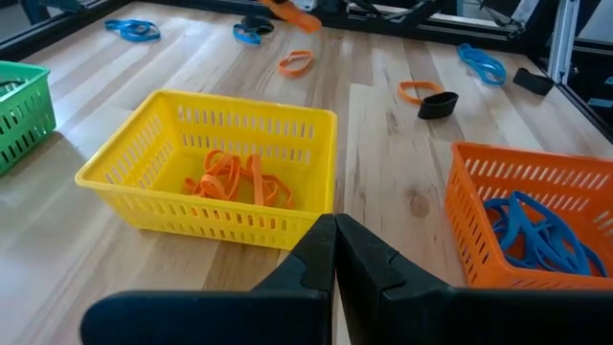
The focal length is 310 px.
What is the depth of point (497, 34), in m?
0.56
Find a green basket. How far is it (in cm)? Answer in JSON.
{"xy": [26, 108], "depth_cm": 25.1}
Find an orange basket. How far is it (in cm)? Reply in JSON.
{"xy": [567, 181], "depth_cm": 25.1}
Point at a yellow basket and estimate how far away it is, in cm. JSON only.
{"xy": [186, 124], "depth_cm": 26.7}
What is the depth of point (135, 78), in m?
0.38
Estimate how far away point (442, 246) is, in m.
0.24
